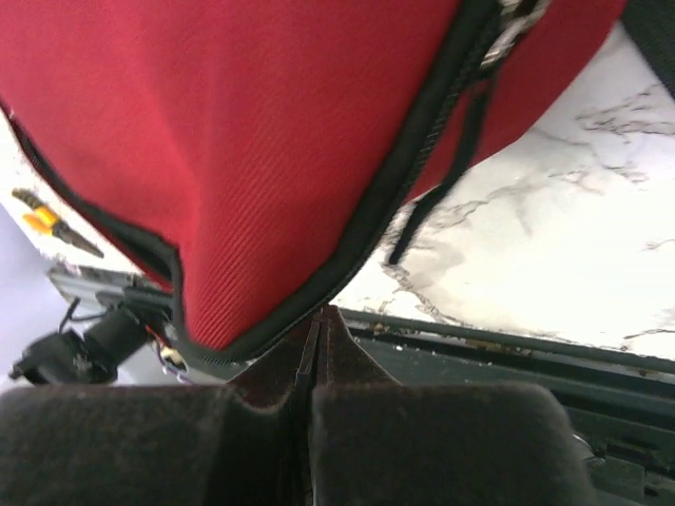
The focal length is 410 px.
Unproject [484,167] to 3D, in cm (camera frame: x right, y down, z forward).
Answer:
(6.3, -3.9, 18.1)

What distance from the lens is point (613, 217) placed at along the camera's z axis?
16.3cm

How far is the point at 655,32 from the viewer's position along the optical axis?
0.411 feet

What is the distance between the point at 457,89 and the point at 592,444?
0.193 ft

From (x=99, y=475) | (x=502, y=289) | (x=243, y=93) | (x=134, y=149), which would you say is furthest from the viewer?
(x=502, y=289)

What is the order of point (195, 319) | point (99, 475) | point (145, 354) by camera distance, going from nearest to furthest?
point (99, 475), point (195, 319), point (145, 354)

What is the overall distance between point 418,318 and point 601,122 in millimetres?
151

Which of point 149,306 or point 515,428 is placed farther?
point 149,306

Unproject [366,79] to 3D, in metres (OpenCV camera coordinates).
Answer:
(0.004, -0.029, 0.069)

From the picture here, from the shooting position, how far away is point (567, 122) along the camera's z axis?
15.3cm

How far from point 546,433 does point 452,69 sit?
0.193ft

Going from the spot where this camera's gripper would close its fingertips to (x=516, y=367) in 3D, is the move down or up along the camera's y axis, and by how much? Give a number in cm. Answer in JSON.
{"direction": "down", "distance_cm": 4.6}

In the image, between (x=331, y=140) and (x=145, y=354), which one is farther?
(x=145, y=354)

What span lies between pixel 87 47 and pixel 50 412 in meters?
0.156

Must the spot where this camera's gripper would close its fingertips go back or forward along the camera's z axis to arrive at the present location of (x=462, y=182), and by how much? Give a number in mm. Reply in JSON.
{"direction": "forward", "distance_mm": 42}

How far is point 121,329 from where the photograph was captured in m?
0.523

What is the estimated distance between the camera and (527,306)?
0.688 feet

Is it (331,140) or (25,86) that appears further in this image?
(25,86)

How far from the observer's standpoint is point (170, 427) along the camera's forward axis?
0.035 m

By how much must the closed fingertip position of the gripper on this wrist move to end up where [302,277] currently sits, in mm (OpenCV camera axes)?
(-3, -15, -59)

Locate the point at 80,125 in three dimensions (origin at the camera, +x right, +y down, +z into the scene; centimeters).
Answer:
(-11.2, -5.6, 17.6)

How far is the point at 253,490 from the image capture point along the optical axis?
55mm

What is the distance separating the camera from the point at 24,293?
694 millimetres

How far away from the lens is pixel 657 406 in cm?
20.4

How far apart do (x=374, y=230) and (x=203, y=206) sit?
3.6 centimetres

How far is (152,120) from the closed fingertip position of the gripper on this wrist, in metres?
0.095

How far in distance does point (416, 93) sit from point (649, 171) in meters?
0.125
